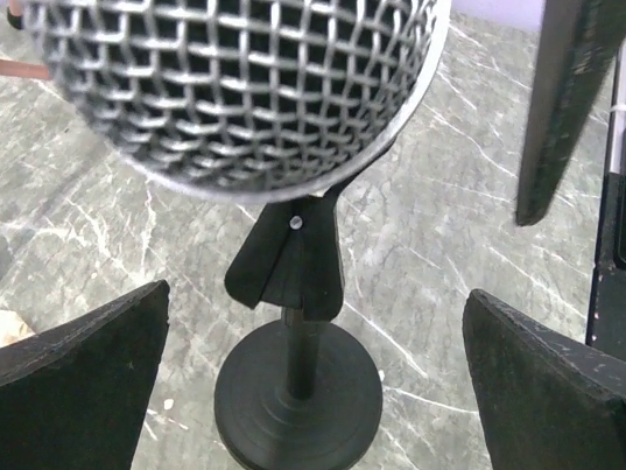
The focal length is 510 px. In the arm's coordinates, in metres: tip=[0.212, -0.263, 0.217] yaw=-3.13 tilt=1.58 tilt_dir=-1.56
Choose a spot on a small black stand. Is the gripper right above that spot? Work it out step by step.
Small black stand: pixel (297, 394)
Where the gripper would land: (315, 296)
Gap right in the picture ≈ -0.008 m
Gap up in the picture ≈ 0.044 m, ignoring height (the point only appears below the landing spot because of the viewpoint)
Picture right, in the arm's axes = (cos(yaw), sin(yaw)) = (cos(-3.13), sin(-3.13)) = (-1.000, -0.012)
Picture up, in the arm's axes = (-sin(yaw), cos(yaw)) = (0.012, -1.000)
Move = gap right × picture right + gap up × picture up = -0.008 × (-1.000, -0.012) + 0.044 × (0.012, -1.000) = (0.009, -0.044) m
Target = tip + move = (0.212, -0.263) + (0.009, -0.044) = (0.221, -0.307) m
Length of the move = √(0.009² + (-0.044)²) = 0.045 m
Lined up (within 0.02 m)? 0.045 ≥ 0.02, so no
